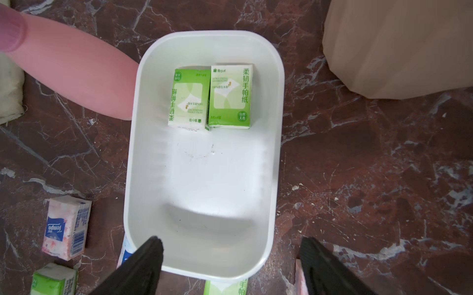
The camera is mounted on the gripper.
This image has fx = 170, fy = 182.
Tell me how much farther the gripper must advance to line up with the green packet at (55, 280).
a) 0.10 meters b) 0.05 meters c) 0.07 meters d) 0.03 meters
-> c)
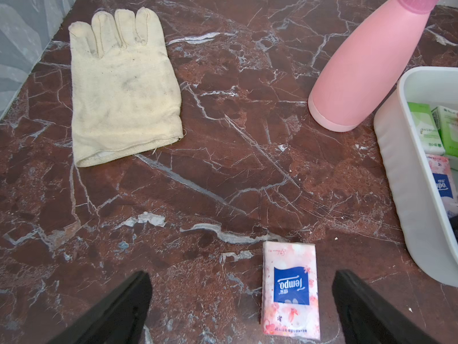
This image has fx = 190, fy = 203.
Tell me how much farther the gripper must advance to line up with the pink packet at (289, 290).
a) 0.14 meters b) 0.23 meters c) 0.05 meters d) 0.08 meters
-> c)
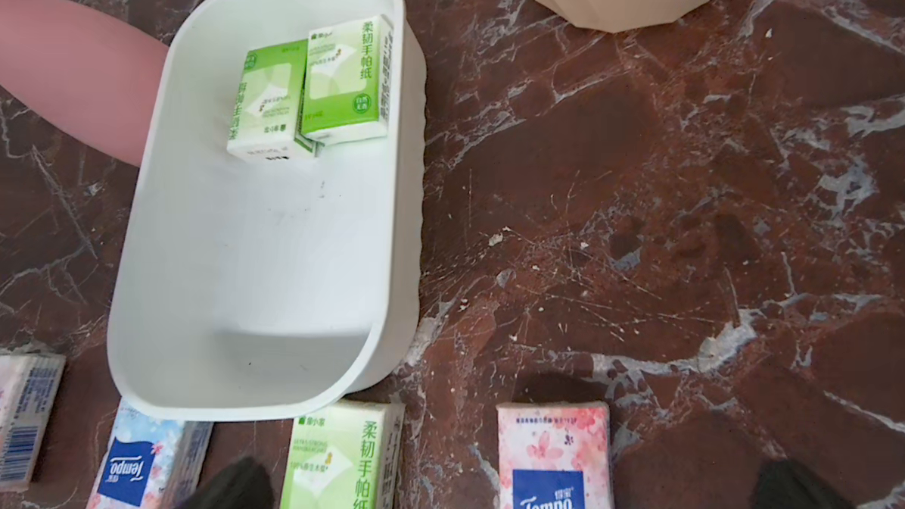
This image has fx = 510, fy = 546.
Tell me how much farther the gripper must advance to line up with the pink packet at (555, 497).
a) 0.08 meters b) 0.16 meters
-> a)
